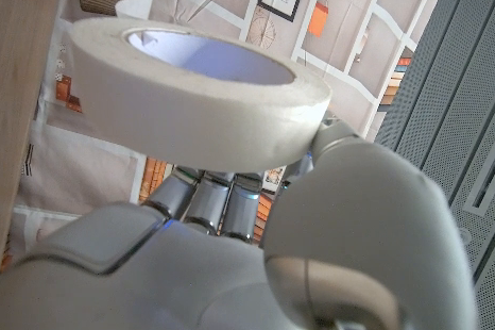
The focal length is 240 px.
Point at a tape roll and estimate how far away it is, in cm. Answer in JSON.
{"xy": [214, 105], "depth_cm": 7.0}
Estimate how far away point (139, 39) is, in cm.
10.8
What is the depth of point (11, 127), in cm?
41.6
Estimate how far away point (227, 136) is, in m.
0.075
